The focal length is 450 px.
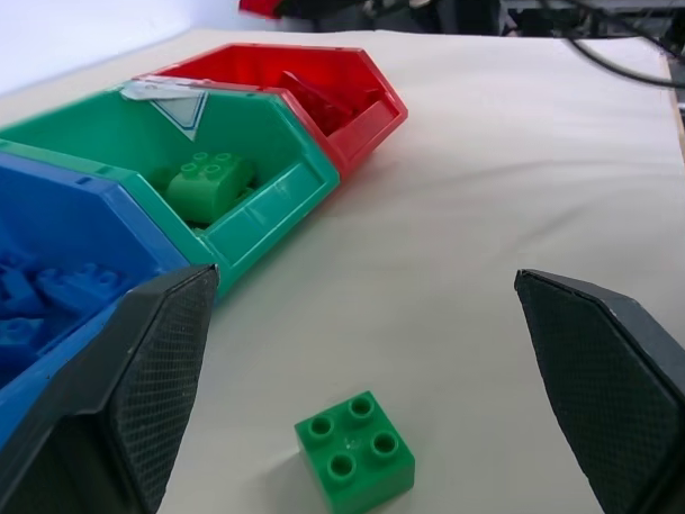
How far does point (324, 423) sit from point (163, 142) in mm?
253

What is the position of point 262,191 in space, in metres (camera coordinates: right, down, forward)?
(-0.044, -0.036, 0.246)

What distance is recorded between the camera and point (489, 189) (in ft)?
1.051

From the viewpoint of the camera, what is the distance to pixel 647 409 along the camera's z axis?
0.204 feet

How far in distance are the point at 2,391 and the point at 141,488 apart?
0.106 m

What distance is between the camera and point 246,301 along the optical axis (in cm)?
24.7

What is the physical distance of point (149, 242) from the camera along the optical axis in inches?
7.39

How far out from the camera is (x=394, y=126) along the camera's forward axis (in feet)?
1.131

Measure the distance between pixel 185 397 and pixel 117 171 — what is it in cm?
15.4

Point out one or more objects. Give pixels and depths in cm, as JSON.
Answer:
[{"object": "green brick", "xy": [355, 450], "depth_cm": 14.8}]

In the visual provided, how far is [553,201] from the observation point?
0.986 feet

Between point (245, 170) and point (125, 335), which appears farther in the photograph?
point (245, 170)

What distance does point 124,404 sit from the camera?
0.194 feet

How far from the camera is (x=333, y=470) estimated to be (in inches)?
5.72

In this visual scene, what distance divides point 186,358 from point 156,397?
1.3cm

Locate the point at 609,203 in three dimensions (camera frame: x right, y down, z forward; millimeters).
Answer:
(178, -36, 296)

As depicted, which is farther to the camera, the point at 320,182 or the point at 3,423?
the point at 320,182

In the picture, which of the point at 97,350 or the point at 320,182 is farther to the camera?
the point at 320,182
